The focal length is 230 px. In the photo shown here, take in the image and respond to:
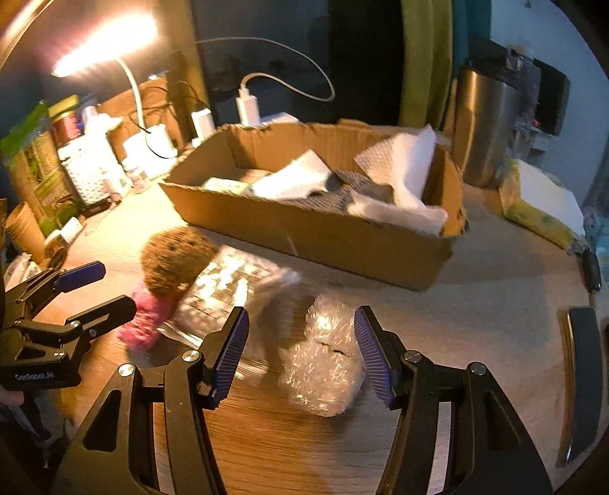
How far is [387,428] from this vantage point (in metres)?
0.10

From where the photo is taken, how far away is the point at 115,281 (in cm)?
20.1

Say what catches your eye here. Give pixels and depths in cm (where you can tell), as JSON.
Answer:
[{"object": "open cardboard box", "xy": [305, 232], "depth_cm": 16.1}, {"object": "brown plush", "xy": [173, 263], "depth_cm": 15.4}, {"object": "steel tumbler", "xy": [483, 126], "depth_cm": 18.2}, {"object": "lit desk lamp", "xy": [107, 42]}]

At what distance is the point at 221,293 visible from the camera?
14.5 cm

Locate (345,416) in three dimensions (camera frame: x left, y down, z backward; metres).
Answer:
(-0.027, 0.103, -0.114)

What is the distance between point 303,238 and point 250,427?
0.445ft

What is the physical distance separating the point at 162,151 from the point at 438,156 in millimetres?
428

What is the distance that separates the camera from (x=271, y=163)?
0.911 ft

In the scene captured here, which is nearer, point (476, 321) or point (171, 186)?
point (476, 321)

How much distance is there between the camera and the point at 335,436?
10.6 centimetres

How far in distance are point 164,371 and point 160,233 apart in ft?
0.43

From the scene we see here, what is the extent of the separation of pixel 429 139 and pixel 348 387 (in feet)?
0.68

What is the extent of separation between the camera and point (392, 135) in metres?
0.20

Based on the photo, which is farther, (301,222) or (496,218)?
(496,218)

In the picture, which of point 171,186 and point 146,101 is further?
point 146,101

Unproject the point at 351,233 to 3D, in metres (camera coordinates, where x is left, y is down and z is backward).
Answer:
(-0.031, -0.009, -0.139)

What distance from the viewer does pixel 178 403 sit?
0.05m

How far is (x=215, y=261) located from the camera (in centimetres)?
16.7
